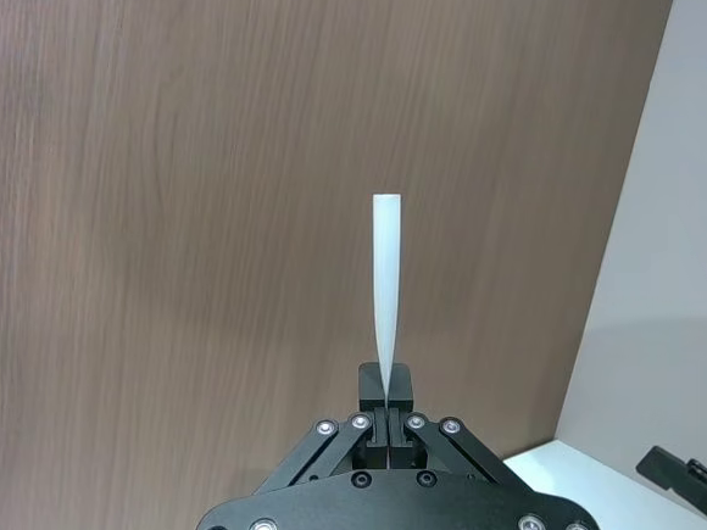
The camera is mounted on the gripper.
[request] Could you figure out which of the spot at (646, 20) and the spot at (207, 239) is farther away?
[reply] The spot at (646, 20)
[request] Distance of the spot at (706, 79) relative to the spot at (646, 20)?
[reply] 11.4 cm
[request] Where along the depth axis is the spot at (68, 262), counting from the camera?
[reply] 28.9 cm
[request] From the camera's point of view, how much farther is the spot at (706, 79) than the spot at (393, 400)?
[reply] 42.5 cm
